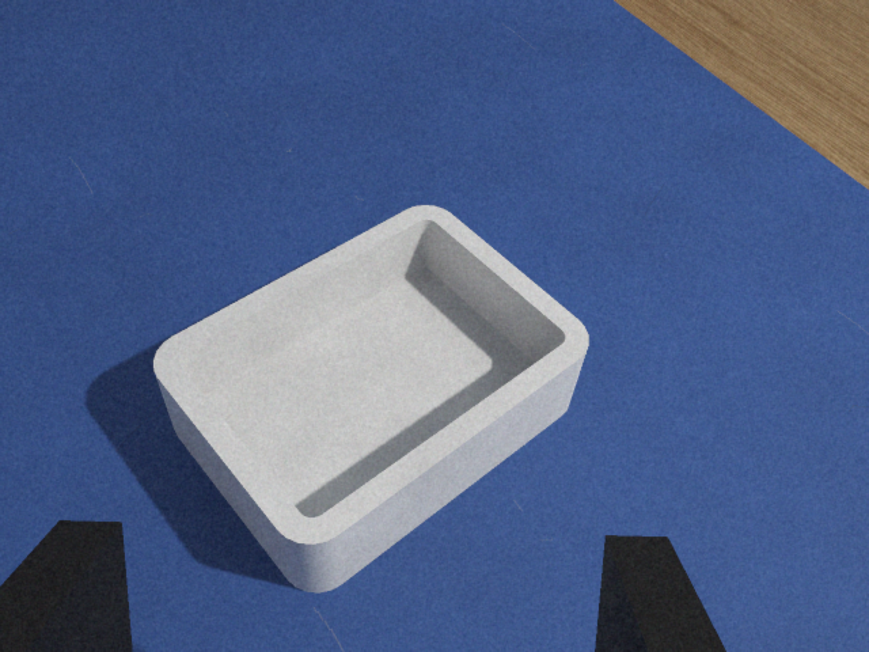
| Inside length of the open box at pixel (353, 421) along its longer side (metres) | 0.101 |
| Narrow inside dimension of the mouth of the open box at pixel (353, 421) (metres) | 0.070 |
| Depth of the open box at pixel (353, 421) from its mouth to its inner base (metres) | 0.026 |
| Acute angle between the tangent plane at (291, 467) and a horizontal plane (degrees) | 0 |
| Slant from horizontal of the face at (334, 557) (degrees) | 90 |
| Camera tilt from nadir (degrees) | 39 |
